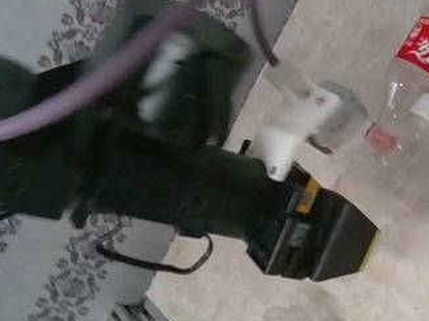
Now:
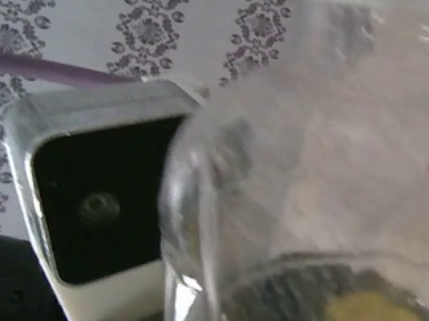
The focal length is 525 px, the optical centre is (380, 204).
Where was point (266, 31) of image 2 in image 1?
[231, 3]
